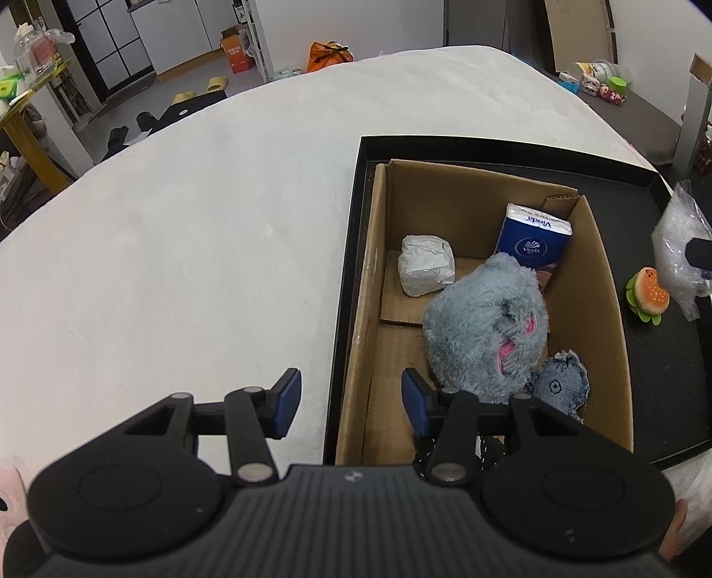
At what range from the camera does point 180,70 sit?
1707 mm

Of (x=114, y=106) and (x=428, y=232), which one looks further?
(x=114, y=106)

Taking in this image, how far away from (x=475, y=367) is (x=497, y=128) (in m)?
0.341

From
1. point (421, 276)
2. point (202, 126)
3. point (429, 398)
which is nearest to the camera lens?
point (429, 398)

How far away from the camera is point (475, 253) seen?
24.5 cm

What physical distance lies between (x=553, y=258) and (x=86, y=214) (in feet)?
1.959

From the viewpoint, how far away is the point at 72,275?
1.072 feet

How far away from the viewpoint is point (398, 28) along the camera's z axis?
1108 mm

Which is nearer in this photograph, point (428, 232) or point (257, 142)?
point (428, 232)

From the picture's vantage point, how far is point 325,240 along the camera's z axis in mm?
294

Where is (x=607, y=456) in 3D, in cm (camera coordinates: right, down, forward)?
(5.9, 3.7, 5.2)

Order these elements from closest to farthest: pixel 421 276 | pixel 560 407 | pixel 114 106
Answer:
pixel 560 407 → pixel 421 276 → pixel 114 106

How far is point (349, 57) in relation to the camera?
1049mm

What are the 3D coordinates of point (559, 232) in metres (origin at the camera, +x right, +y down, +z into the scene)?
(0.132, -0.040, 0.178)

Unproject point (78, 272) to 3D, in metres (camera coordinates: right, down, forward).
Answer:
(-0.360, -0.030, 0.327)

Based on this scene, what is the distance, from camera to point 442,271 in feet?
0.727

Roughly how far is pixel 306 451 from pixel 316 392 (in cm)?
4.3

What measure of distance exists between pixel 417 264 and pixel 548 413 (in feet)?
0.508

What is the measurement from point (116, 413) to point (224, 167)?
12.17 inches

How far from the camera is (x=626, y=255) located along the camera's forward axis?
0.246 metres

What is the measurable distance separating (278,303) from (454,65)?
0.513 meters

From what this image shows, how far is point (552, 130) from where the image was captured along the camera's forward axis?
1.145 feet

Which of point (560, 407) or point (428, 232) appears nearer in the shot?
point (560, 407)
